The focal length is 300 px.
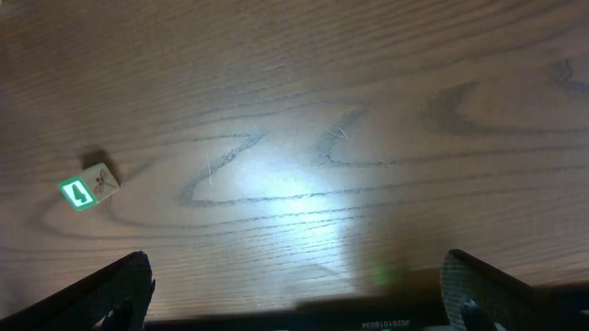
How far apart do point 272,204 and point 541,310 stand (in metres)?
0.23

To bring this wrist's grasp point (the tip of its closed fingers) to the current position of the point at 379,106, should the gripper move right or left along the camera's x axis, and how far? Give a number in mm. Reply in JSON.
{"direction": "right", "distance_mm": 67}

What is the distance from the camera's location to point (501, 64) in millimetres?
203

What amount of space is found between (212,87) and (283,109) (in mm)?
61

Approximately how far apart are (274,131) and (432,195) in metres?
0.14

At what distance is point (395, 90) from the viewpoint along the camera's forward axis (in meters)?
0.22

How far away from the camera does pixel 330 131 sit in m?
0.24

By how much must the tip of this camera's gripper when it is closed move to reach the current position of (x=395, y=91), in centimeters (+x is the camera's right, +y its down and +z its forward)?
(7.7, -8.9, 12.5)

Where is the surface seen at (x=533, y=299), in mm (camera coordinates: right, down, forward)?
(51, 29, 63)

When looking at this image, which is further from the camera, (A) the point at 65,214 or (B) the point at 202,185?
(A) the point at 65,214

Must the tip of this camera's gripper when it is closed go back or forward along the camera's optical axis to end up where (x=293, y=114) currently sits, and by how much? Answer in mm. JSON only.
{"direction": "forward", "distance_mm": 144}

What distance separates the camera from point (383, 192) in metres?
0.25

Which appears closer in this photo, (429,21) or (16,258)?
(429,21)

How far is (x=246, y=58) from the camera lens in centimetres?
22.6

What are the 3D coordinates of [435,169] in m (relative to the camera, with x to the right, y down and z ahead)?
(0.116, 0.004, 0.239)

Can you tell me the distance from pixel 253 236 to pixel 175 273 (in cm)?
11.2

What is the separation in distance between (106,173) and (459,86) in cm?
31.3

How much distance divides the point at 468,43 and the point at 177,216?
0.29 meters

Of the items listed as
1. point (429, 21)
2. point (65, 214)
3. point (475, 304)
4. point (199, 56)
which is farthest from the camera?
point (65, 214)

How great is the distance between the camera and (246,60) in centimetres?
22.7

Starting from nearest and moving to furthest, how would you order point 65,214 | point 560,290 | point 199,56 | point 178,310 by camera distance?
point 199,56, point 560,290, point 65,214, point 178,310

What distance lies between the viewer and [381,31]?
0.21 meters

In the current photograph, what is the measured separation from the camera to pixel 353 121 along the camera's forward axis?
23.4 centimetres

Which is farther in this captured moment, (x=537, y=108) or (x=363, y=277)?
(x=363, y=277)

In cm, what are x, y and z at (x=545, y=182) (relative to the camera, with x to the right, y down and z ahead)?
(19.7, 1.4, 23.0)

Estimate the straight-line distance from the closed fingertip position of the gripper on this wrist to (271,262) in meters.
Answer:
0.22

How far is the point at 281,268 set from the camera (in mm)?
305
